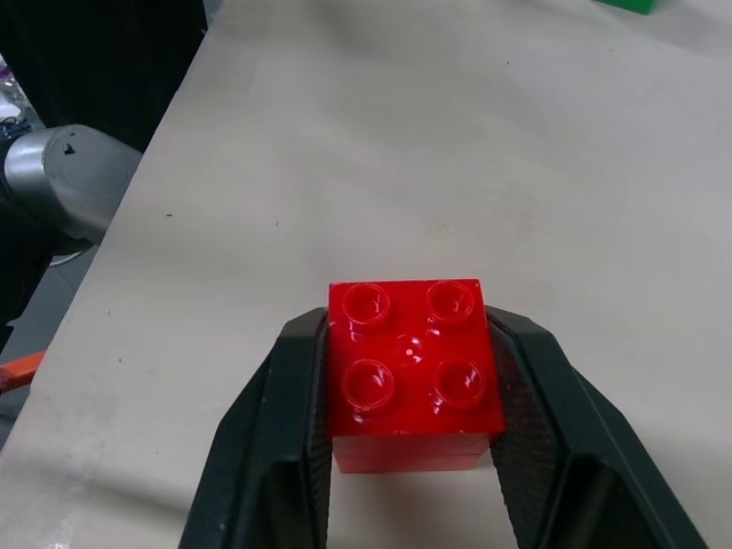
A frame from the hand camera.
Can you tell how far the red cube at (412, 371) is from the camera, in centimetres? I'd estimate 8.1 centimetres.
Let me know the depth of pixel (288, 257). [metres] Approximately 0.134 metres.
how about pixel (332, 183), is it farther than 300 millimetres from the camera No.
